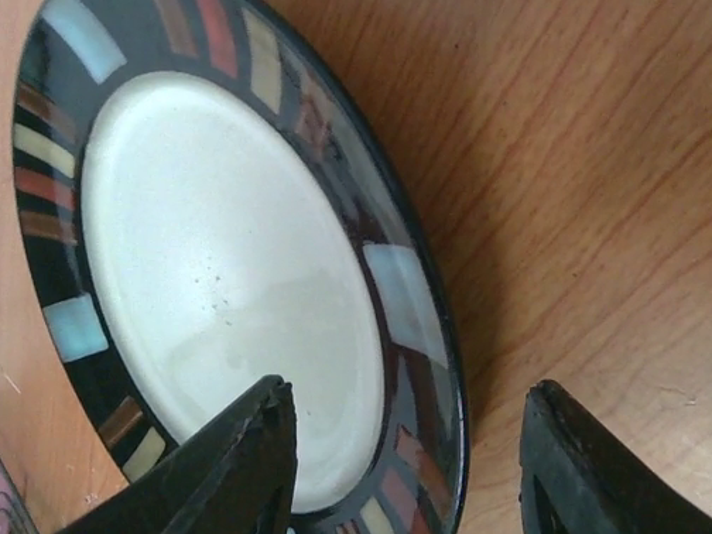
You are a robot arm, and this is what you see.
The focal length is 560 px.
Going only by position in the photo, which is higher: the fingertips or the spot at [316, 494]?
the fingertips

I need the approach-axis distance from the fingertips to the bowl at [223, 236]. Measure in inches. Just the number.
3

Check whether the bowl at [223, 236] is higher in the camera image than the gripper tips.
yes

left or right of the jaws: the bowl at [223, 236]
left

